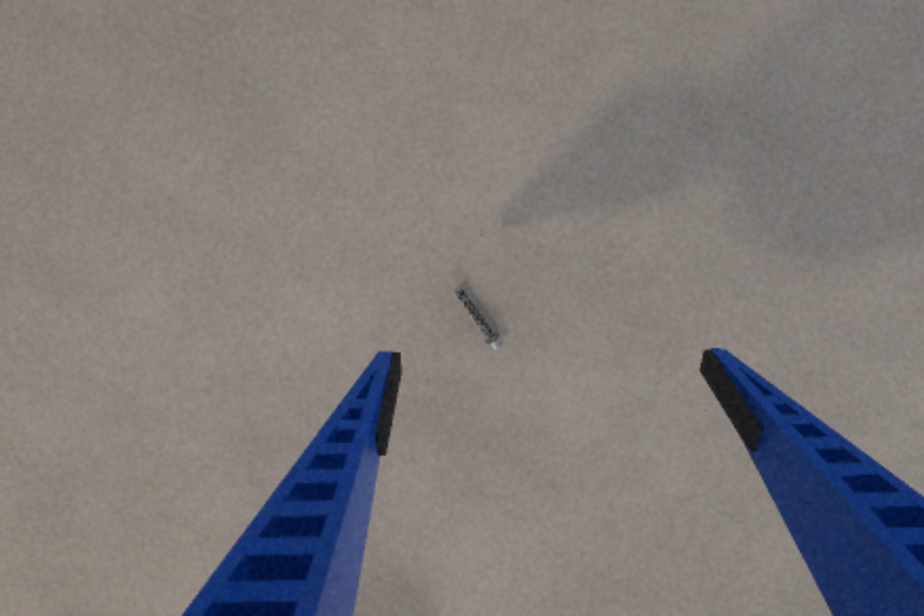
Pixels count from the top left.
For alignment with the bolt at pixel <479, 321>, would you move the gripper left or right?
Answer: From what I can see, left.
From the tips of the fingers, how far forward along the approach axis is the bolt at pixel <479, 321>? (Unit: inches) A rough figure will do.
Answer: Estimated 2in.
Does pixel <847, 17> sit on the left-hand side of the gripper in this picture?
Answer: no
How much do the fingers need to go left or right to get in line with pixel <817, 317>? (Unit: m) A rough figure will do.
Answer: 0.11m to the right, more or less.
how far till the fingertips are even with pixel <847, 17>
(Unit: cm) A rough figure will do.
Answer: It's 6cm.
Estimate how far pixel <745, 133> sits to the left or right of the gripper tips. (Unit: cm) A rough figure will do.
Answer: Estimate: 7cm to the right.
